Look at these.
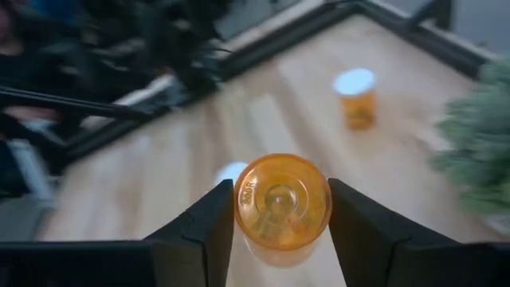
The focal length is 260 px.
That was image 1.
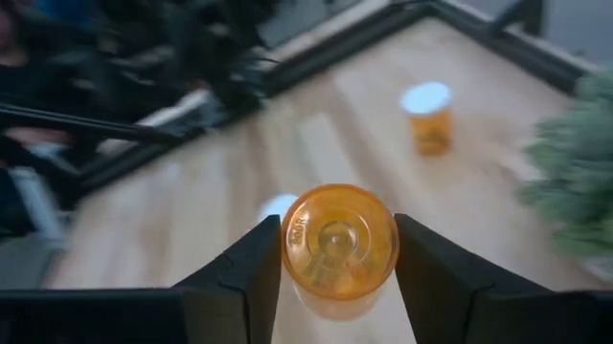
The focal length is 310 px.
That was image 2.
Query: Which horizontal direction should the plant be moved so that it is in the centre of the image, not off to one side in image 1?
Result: left
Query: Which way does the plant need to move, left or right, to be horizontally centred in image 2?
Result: left
